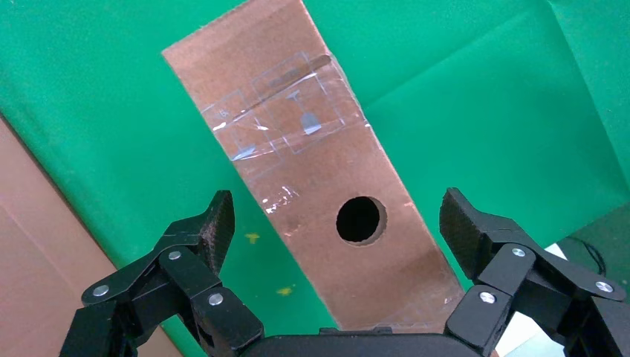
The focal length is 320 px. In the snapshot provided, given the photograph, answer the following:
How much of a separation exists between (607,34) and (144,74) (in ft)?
1.64

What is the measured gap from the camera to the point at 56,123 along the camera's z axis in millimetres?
322

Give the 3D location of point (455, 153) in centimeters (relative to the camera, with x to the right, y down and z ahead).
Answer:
(16.0, -3.3, 36.8)

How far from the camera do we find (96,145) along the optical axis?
33.1 centimetres

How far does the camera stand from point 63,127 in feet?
1.06

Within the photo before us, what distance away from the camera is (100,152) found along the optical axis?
33.3cm

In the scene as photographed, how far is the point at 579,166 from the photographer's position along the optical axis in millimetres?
386

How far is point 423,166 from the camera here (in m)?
0.37

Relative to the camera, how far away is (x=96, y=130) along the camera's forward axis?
0.33 meters

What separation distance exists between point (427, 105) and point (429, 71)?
3.7 cm

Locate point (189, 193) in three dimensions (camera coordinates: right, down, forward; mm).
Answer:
(-137, 12, 350)

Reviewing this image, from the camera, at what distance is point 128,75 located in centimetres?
31.9

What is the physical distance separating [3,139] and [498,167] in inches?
20.44

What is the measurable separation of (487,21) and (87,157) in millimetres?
444

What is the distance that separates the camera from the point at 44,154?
32.7 centimetres

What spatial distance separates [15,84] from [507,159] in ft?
1.71

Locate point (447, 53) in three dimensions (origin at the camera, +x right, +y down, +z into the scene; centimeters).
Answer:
(14.1, -13.7, 34.3)

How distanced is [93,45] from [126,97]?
0.05m
